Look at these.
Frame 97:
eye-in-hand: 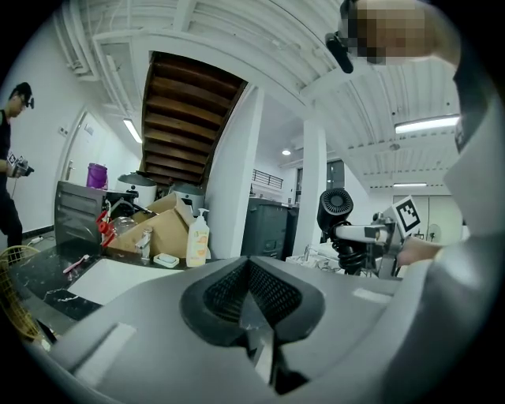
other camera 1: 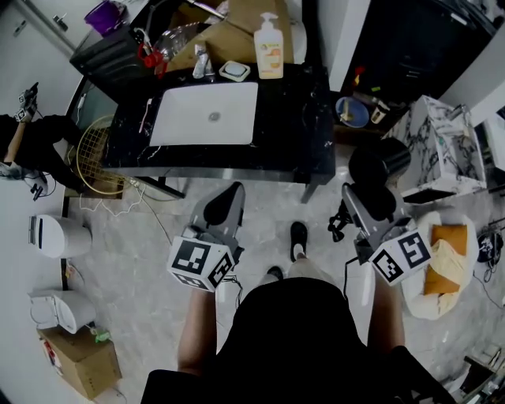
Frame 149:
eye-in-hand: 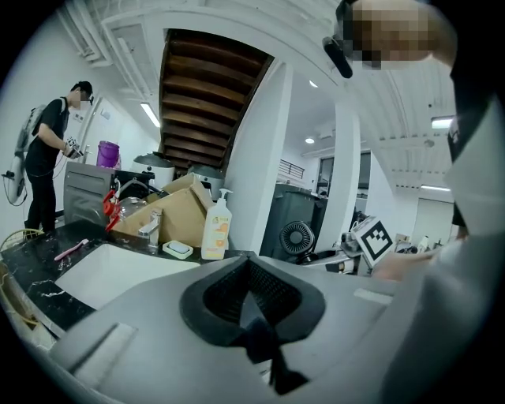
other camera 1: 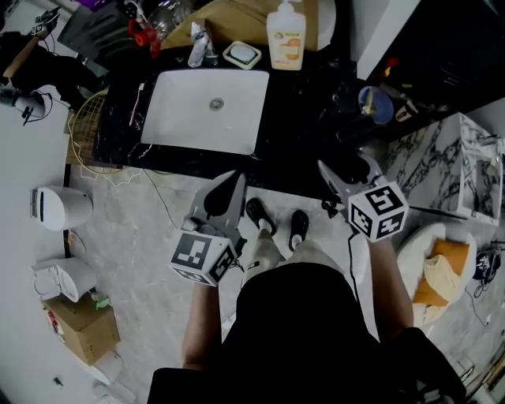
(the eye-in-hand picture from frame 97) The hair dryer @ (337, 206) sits twenty-two centimetres from the camera.
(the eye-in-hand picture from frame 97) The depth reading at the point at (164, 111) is one hundred twenty-nine centimetres.
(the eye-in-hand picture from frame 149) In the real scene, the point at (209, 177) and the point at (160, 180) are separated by sixty-one centimetres, point to point.
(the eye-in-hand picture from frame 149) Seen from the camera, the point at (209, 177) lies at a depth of one hundred forty-nine centimetres.
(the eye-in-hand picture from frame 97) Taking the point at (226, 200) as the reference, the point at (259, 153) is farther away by four hundred sixty-five centimetres.
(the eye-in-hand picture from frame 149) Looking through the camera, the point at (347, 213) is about one hundred four centimetres away.
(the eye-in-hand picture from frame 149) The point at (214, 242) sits forty-seven centimetres from the camera.
